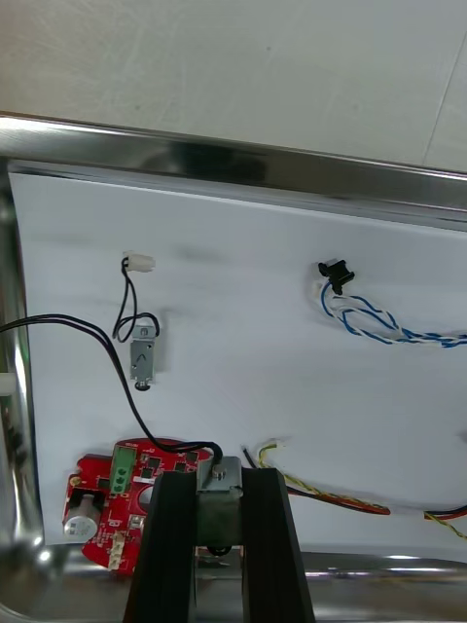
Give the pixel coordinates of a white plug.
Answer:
[137, 262]

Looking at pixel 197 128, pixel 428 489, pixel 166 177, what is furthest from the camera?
pixel 428 489

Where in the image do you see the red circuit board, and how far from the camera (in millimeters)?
(106, 493), 195 millimeters

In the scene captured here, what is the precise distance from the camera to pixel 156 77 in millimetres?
129

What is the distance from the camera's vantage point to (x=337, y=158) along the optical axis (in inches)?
4.50

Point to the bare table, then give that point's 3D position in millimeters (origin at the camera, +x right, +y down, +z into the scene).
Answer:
(243, 69), at (7, -80, 130)

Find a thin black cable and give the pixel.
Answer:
(180, 446)

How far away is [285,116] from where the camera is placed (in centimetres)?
13.7

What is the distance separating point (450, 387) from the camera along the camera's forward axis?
0.624 ft

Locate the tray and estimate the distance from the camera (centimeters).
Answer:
(243, 161), 11.3 centimeters

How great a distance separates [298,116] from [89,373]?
137 mm

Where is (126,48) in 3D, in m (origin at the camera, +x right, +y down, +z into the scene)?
(-0.032, -0.084, 0.125)

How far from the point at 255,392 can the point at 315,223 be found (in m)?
0.084

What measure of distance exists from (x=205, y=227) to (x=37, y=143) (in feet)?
0.209

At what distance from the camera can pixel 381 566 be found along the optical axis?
243 millimetres

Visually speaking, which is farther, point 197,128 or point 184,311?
point 184,311

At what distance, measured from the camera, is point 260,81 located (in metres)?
0.132

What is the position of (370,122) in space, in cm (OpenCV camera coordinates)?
(5.4, -6.6, 14.0)

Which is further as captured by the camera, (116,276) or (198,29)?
(116,276)

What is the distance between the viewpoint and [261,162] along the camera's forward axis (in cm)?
11.4

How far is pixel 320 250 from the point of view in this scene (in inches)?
6.13

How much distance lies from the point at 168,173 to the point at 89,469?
0.154 m
